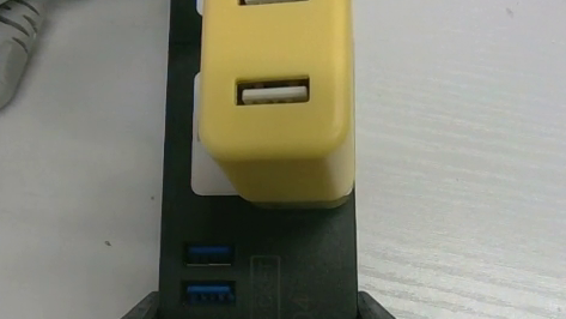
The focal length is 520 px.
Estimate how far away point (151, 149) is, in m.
0.18
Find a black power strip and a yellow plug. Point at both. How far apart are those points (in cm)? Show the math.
Black power strip: pixel (257, 313), depth ≈ 12.3 cm
Yellow plug: pixel (279, 56), depth ≈ 8.7 cm
Gap across the image ≈ 4.9 cm
Depth gap = 12.3 - 8.7 = 3.6 cm
Straight-line distance = sqrt(gap across the image^2 + depth gap^2) = sqrt(4.9^2 + 3.6^2) = 6.1 cm
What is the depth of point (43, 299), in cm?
16.2
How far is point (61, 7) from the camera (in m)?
0.19
